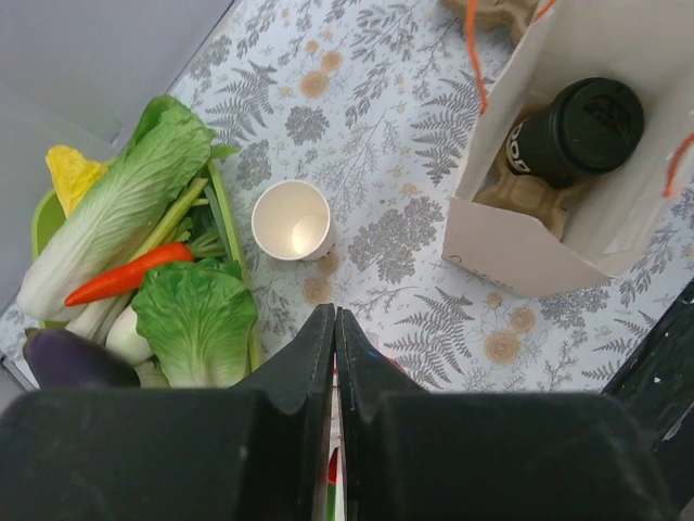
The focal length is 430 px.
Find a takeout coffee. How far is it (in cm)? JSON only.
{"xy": [580, 128], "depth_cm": 38.3}
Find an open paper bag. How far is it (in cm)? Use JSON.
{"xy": [510, 244], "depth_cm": 31.7}
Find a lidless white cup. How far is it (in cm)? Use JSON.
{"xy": [291, 219], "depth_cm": 54.7}
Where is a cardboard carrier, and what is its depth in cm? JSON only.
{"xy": [534, 193], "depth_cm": 47.5}
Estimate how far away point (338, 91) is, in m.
0.585
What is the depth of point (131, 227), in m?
0.477
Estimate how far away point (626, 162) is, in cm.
39.5
